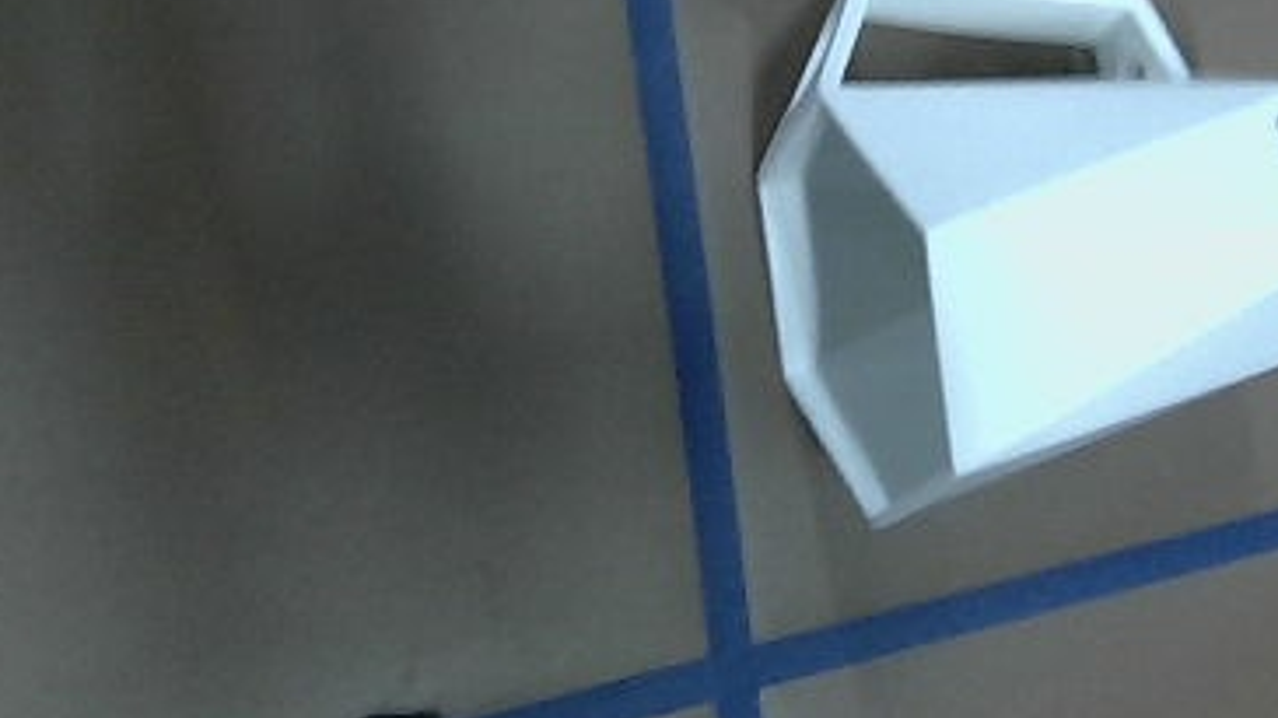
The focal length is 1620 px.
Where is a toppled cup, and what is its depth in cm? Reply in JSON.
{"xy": [1062, 264], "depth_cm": 29.6}
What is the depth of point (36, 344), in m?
0.299
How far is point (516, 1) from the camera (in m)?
0.328
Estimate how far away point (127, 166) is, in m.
0.304
